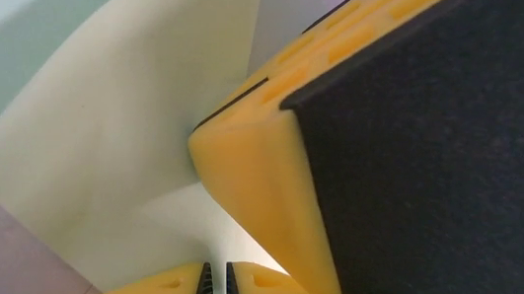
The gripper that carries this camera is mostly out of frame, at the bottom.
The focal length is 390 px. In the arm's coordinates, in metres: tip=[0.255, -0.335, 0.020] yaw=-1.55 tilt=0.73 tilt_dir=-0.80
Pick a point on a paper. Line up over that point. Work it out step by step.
Paper: pixel (84, 158)
Spot straight below the gripper: (210, 277)
Offset right in the image ≈ -0.030 m
Offset up in the image ≈ 0.031 m
Image right, in the arm's axes = (cos(yaw), sin(yaw)) = (cos(-1.55), sin(-1.55)) = (0.021, -1.000)
Image up, in the arm's axes = (-sin(yaw), cos(yaw)) = (1.000, 0.021)
Move = offset right * image right + offset up * image up = -0.030 * (0.021, -1.000) + 0.031 * (1.000, 0.021) = (0.030, 0.031) m
New position = tip + move = (0.255, -0.335) + (0.030, 0.031) = (0.285, -0.304) m
Distance to move = sqrt(0.030^2 + 0.031^2) = 0.043 m
Lined up already (within 0.02 m)? 0.043 >= 0.02, so no
